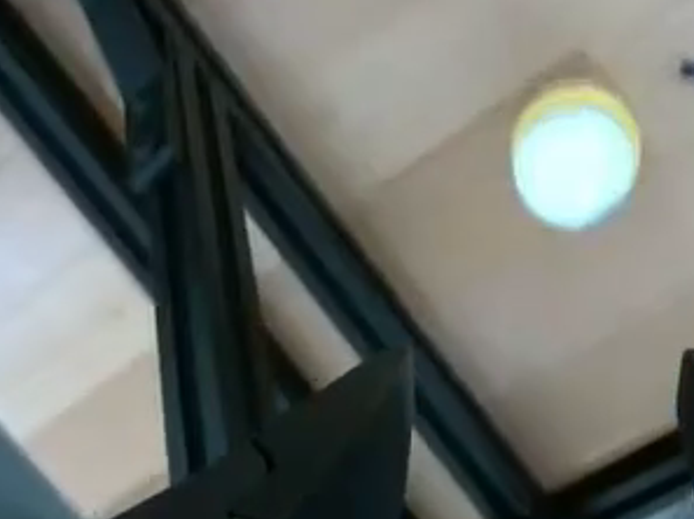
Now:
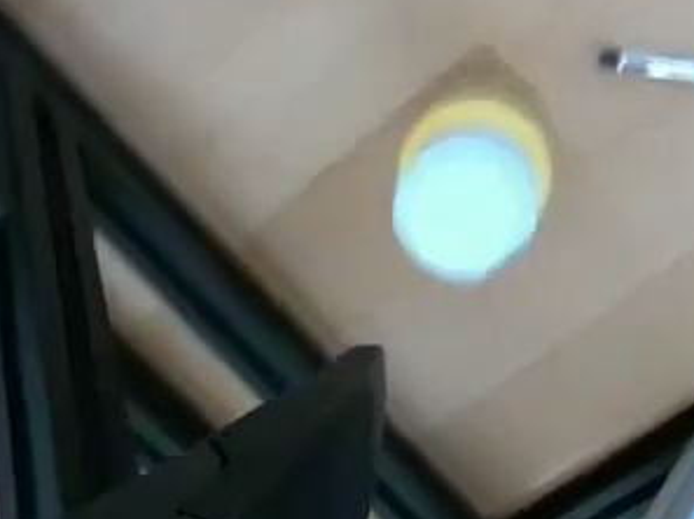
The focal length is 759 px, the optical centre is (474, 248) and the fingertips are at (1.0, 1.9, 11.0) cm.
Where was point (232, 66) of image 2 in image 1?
[355, 56]
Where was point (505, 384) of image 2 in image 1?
[570, 360]
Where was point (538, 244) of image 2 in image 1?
[613, 233]
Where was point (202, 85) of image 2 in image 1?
[329, 69]
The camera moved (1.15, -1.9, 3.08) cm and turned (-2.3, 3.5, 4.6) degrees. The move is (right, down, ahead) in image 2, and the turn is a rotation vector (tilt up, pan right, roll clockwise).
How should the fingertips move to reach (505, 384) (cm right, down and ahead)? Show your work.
Same point in image 1: (570, 360)
Lens distortion: small
With the camera's turn undone = (570, 360) rotated by (2.3, -3.5, -4.6) degrees = (530, 322)
Parallax in y = 322 - 384 = -62 px
Pixels from centre = 322 - 248 = 74 px
Depth = (focal length * move down - pixels from centre * move ahead) / parallax = (759 * (-1.9) - 74 * 3.08) / (-62) = (-1442.1 - 227.92) / (-62) = -1670.02 / (-62) = 26.9 cm
Right of the camera = (x - centre x) * depth / focal length = (505 - 474) * 26.9 / 759 = 1.1 cm
Down from the camera = (y - centre y) * depth / focal length = (384 - 248) * 26.9 / 759 = 4.8 cm
Offset = (right, down, depth) - fingertips = (1.1, 4.8, 26.9) - (1.0, 1.9, 11.0) = (0.1, 2.9, 15.9) cm
Between the fingers? no
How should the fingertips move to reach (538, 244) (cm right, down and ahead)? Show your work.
Same point in image 1: (613, 233)
Lens distortion: small
With the camera's turn undone = (613, 233) rotated by (2.3, -3.5, -4.6) degrees = (563, 194)
Parallax in y = 194 - 244 = -50 px
Pixels from centre = 194 - 248 = -54 px
Depth = (focal length * move down - pixels from centre * move ahead) / parallax = (759 * (-1.9) - (-54) * 3.08) / (-50) = (-1442.1 - (-166.32)) / (-50) = -1275.78 / (-50) = 25.5 cm
Right of the camera = (x - centre x) * depth / focal length = (538 - 474) * 25.5 / 759 = 2.2 cm
Down from the camera = (y - centre y) * depth / focal length = (244 - 248) * 25.5 / 759 = -0.1 cm
Offset = (right, down, depth) - fingertips = (2.2, -0.1, 25.5) - (1.0, 1.9, 11.0) = (1.2, -2.0, 14.5) cm
Between the fingers? no
